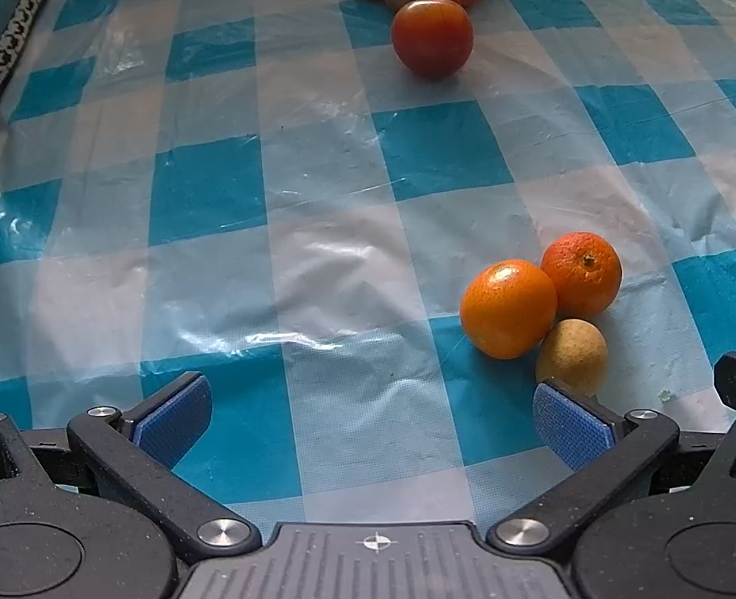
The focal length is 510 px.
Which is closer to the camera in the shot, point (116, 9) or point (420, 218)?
point (420, 218)

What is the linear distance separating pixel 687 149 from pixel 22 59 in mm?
442

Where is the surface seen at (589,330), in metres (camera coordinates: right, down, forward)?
(0.076, 0.011, 0.162)

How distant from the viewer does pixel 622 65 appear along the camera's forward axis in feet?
0.82

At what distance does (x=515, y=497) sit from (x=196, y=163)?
0.20m

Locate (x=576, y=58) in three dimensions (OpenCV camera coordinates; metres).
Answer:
(0.120, -0.137, 0.251)

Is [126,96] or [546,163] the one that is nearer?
[546,163]

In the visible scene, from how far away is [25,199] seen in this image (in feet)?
0.73

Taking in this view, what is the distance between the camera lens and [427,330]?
187 mm

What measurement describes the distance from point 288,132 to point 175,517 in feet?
0.67

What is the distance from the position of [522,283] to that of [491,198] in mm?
61

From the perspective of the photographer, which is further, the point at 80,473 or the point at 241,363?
the point at 241,363

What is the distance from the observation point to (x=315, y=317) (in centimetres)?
19.2

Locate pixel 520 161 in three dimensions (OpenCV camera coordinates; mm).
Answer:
(70, -63, 221)

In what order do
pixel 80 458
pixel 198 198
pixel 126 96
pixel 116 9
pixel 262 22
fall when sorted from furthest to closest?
pixel 116 9 → pixel 262 22 → pixel 126 96 → pixel 198 198 → pixel 80 458

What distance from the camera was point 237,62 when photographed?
262 mm

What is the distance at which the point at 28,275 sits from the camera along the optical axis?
0.20 metres

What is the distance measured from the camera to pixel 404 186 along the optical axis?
0.712 feet

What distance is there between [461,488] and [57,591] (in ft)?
0.45

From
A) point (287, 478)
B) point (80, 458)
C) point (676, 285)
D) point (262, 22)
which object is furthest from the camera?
point (262, 22)

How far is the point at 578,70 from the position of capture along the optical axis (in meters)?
0.25

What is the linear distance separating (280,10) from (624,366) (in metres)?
0.28

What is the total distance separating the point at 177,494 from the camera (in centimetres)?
7.1
